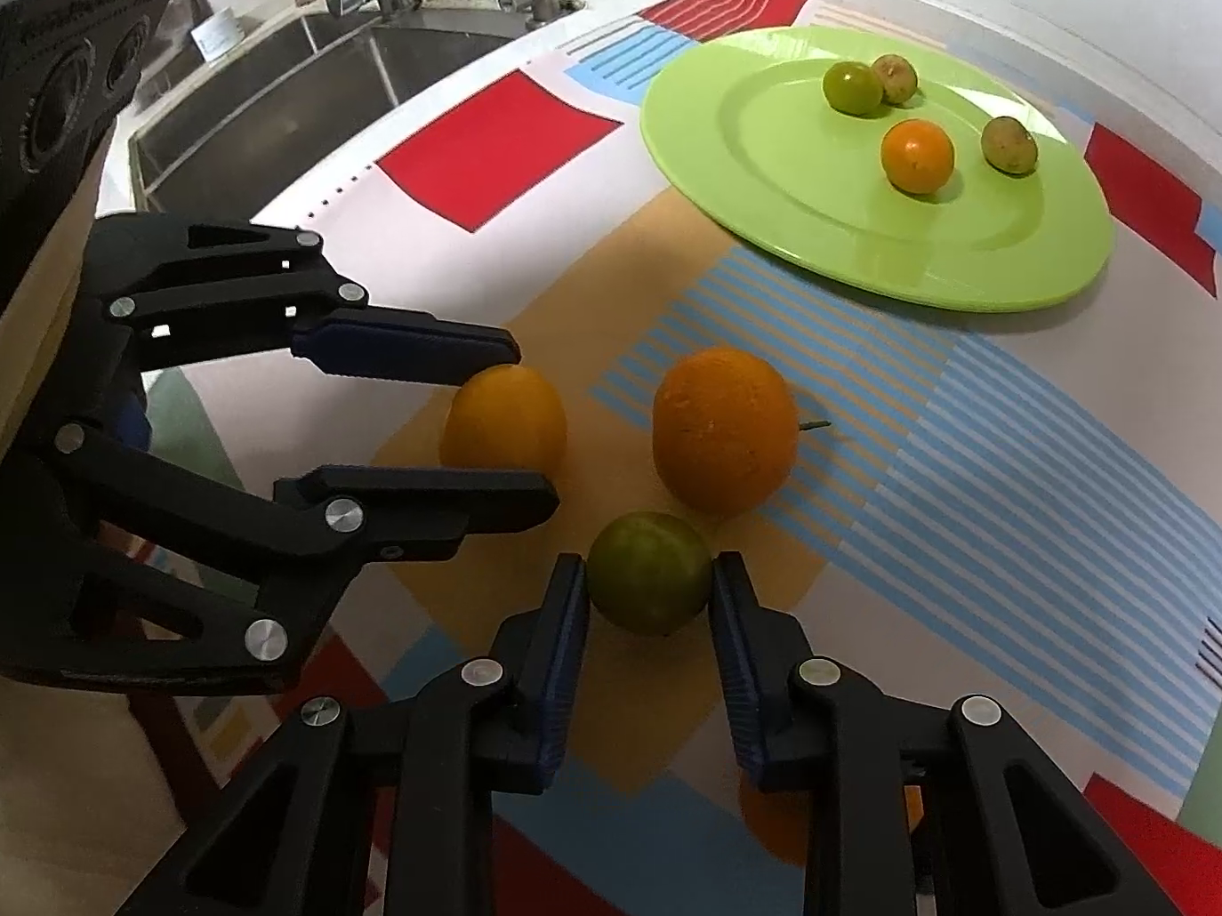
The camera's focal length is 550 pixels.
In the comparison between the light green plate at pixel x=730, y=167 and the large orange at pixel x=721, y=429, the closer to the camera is the large orange.
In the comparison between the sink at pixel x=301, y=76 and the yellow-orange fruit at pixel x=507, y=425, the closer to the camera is the yellow-orange fruit.
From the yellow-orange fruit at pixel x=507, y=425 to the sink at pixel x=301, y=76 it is 58 centimetres.
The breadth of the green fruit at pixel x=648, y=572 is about 3 centimetres.
